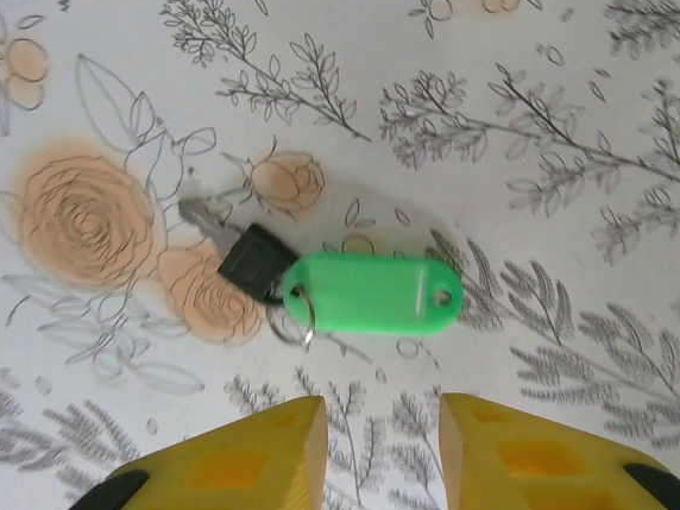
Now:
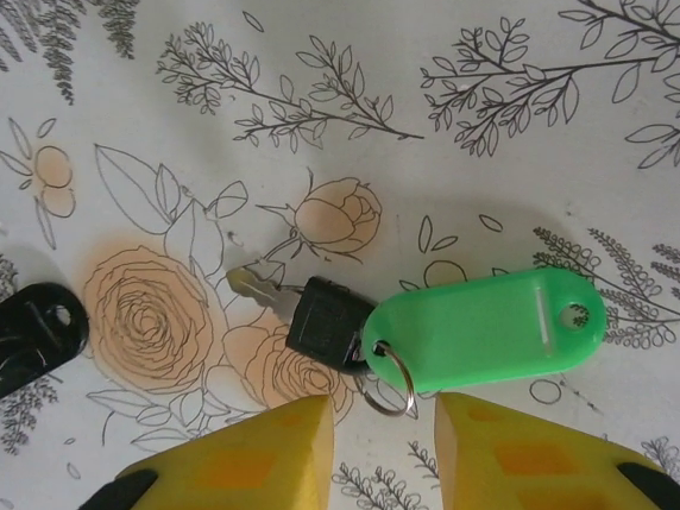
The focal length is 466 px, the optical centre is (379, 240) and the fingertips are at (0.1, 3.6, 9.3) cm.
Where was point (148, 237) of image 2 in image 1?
[110, 151]
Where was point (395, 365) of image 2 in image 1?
[305, 307]
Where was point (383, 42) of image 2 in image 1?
[361, 59]
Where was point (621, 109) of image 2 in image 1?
[510, 164]
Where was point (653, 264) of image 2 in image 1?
[501, 275]
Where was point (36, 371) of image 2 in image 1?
out of view
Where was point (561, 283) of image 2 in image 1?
[439, 273]
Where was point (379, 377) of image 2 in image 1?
[287, 313]
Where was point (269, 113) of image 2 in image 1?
[253, 82]
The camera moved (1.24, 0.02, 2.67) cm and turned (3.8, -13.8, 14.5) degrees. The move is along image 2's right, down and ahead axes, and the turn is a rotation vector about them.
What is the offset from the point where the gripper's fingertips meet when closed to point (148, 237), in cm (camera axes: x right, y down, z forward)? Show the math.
Same point in image 1: (110, 151)
Lens distortion: small
Corrected for the turn = (110, 151) rotated by (-3.8, 13.8, -14.5) degrees = (236, 239)
Shift in x = 236 - 148 = 88 px
Pixels from centre = 236 - 379 = -143 px
Depth = (focal length * move right - pixels from centre * move ahead) / shift = (466 * 1.24 - (-143) * 2.67) / 88 = (577.84 - (-381.81)) / 88 = 959.65 / 88 = 10.9 cm
Right of the camera = (x - centre x) * depth / focal length = (148 - 379) * 10.9 / 466 = -5.4 cm
Down from the camera = (y - centre y) * depth / focal length = (237 - 240) * 10.9 / 466 = -0.1 cm
From the fingertips = (right, down, depth) - fingertips = (-5.4, -0.1, 10.9) - (0.1, 3.6, 9.3) = (-5.5, -3.7, 1.6) cm
Is that point where the fingertips would close? no
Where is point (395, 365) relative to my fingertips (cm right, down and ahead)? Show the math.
Same point in image 1: (305, 307)
Lens distortion: small
Corrected for the turn = (305, 307) rotated by (-3.8, 13.8, -14.5) degrees = (440, 341)
Shift in x = 440 - 395 = 45 px
Pixels from centre = 440 - 379 = 61 px
Depth = (focal length * move right - pixels from centre * move ahead) / shift = (466 * 1.24 - 61 * 2.67) / 45 = (577.84 - 162.87) / 45 = 414.97 / 45 = 9.2 cm
Right of the camera = (x - centre x) * depth / focal length = (395 - 379) * 9.2 / 466 = 0.3 cm
Down from the camera = (y - centre y) * depth / focal length = (365 - 240) * 9.2 / 466 = 2.5 cm
From the fingertips = (right, down, depth) - fingertips = (0.3, 2.5, 9.2) - (0.1, 3.6, 9.3) = (0.2, -1.1, -0.1) cm
Is that point where the fingertips would close? maybe
